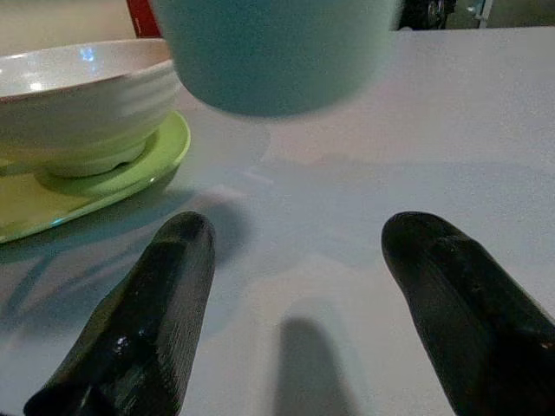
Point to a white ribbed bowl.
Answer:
[82, 100]

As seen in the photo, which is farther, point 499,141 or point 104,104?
point 499,141

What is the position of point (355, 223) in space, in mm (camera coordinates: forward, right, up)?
(186, 43, -11)

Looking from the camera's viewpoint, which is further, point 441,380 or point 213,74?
point 213,74

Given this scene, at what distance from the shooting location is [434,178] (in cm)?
21.7

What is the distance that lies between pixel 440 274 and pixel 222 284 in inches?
4.21

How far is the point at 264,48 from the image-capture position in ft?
0.341

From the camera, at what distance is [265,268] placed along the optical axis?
6.45 inches

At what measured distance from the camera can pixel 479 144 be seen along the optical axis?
25.0cm

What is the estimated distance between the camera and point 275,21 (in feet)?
0.320

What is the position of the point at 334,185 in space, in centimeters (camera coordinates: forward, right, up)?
(21.9, 3.7, 1.1)

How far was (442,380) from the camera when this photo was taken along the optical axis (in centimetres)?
7.6

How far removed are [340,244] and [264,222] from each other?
0.146 feet

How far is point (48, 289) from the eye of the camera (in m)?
0.165

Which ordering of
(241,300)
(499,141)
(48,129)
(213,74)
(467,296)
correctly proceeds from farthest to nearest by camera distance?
(499,141), (48,129), (241,300), (213,74), (467,296)

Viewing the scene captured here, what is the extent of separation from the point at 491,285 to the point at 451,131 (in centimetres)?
24.0

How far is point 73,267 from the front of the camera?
175 mm

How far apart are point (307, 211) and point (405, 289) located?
0.110 m
